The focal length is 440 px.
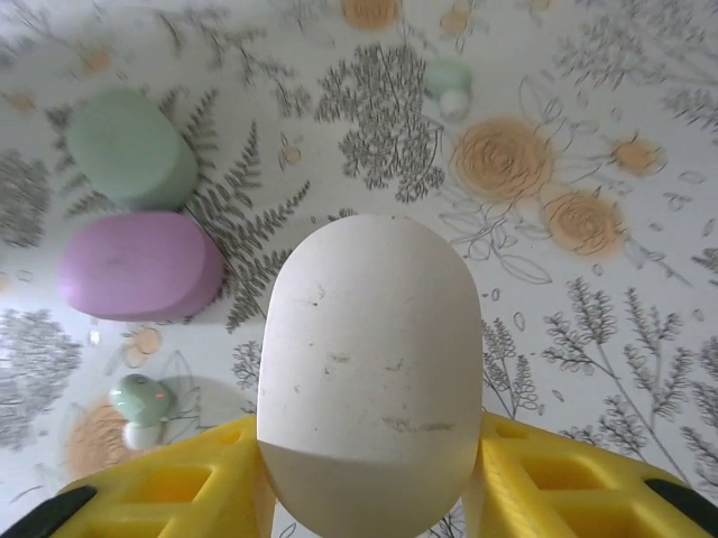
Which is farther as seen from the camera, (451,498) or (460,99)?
(460,99)

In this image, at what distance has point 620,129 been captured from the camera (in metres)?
0.185

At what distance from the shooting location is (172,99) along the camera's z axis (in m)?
0.215

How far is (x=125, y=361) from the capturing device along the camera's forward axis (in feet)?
0.581

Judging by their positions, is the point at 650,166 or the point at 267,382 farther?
the point at 650,166

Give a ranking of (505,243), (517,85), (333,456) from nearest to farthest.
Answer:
(333,456), (505,243), (517,85)

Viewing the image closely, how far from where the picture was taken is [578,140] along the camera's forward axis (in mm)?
185

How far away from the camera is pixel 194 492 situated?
73mm

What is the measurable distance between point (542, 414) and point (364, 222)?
112mm

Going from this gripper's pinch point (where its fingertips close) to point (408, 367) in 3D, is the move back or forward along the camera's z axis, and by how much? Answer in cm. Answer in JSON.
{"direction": "back", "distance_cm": 1.7}

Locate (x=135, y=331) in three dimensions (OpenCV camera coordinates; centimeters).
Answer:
(-9.4, 2.6, 18.0)

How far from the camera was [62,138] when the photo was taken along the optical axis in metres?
0.215

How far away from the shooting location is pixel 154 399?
0.530ft

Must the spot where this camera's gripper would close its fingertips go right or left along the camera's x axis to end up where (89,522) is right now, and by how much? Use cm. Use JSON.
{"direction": "left", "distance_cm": 3.6}

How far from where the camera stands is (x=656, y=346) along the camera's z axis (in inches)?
6.21

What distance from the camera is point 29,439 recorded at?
0.171 metres

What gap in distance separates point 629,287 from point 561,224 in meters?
0.035

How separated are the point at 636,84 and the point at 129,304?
0.747ft

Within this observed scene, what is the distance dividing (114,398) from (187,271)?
0.177 ft

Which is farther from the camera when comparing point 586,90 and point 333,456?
point 586,90

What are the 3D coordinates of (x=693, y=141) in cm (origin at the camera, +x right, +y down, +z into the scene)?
(13.8, -5.3, 18.0)

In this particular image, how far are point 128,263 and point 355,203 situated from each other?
0.299 feet

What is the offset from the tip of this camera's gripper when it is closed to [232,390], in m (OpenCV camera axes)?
(-0.051, 0.012, 0.076)

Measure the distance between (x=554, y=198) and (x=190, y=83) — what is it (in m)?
0.180

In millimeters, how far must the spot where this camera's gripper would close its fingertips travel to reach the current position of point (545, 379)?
93

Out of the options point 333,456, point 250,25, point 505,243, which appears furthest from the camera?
point 250,25

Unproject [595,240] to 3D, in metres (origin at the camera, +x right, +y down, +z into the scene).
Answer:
(0.092, -0.011, 0.172)
